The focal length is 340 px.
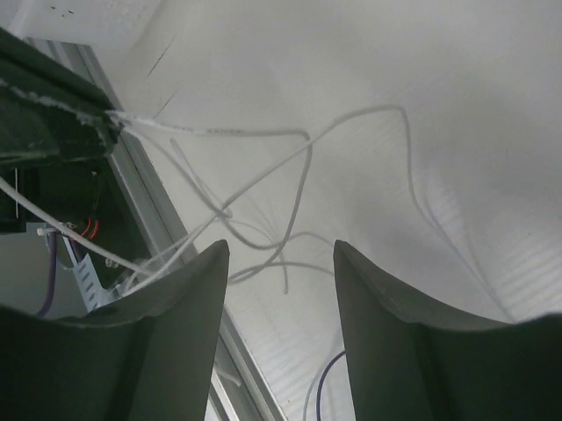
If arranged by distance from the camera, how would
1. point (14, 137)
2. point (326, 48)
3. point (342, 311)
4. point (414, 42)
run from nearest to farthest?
1. point (14, 137)
2. point (342, 311)
3. point (414, 42)
4. point (326, 48)

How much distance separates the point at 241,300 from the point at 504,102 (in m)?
0.217

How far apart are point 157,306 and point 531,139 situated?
0.200 meters

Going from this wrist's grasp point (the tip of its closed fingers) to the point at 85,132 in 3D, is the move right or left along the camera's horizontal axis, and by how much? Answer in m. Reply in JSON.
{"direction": "left", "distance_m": 0.052}

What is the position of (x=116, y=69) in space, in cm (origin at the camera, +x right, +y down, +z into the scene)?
(-17.1, -14.1, 35.2)

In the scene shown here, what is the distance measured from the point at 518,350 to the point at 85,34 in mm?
366

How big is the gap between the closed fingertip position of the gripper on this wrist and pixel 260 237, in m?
0.114

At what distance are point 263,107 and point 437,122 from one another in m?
0.124

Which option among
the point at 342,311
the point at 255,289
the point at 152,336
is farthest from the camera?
the point at 255,289

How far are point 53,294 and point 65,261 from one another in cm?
4.1

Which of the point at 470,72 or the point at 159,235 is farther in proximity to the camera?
the point at 159,235

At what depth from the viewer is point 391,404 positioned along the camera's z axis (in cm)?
7.6

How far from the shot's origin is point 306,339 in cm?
24.1

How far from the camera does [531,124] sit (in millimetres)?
184

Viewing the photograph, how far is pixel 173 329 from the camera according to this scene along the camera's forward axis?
7.8cm

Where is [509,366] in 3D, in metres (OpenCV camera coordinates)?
(0.026, 0.018, 0.040)

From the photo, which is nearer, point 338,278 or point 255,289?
point 338,278

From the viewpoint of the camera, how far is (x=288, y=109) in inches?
9.98

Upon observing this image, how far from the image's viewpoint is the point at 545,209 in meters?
0.180

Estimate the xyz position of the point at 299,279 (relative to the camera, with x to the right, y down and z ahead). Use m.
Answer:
(0.010, 0.050, 0.246)

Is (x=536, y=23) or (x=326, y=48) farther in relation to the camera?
(x=326, y=48)

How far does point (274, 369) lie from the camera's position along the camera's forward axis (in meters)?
0.253

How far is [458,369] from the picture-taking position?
0.051m

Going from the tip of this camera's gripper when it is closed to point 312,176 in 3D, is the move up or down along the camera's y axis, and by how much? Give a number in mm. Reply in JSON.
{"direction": "up", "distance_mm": 40}

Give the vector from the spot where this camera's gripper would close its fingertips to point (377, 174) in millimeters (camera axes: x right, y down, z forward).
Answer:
(61, -39, 72)

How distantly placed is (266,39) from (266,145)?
3.21 inches

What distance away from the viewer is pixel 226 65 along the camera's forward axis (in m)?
0.283
